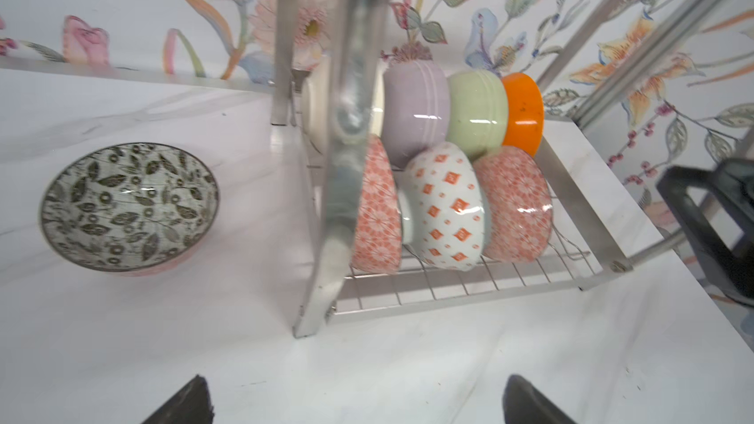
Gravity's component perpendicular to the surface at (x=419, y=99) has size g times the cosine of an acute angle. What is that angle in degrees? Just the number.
41
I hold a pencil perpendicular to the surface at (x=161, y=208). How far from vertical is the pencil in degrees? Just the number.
18
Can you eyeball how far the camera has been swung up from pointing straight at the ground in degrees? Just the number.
40
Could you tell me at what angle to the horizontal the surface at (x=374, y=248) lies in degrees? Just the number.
74
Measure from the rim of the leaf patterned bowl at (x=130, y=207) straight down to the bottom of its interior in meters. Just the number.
0.046
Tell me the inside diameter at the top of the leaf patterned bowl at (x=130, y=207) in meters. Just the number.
0.107
